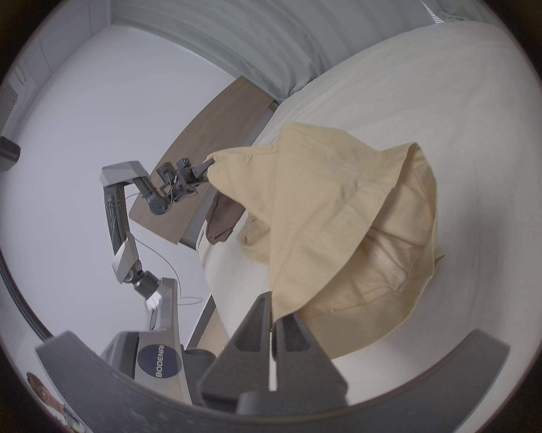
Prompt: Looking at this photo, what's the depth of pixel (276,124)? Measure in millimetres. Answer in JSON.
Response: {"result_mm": 808}

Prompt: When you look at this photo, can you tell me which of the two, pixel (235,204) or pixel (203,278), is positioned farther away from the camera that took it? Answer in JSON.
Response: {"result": "pixel (203,278)"}

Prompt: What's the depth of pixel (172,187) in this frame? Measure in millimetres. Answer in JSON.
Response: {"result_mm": 393}

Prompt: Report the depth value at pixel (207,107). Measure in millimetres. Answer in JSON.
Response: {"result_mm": 930}

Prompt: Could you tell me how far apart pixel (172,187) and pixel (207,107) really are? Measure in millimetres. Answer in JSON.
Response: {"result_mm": 942}

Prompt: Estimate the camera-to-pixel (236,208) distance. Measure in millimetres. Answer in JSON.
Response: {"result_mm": 512}

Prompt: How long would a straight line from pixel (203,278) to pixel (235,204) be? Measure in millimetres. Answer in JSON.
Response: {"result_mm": 740}

